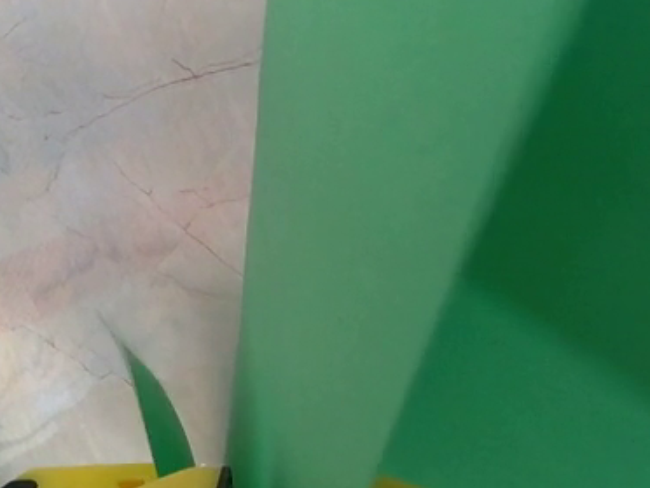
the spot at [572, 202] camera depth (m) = 0.10
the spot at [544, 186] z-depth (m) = 0.10
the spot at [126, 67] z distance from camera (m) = 0.16
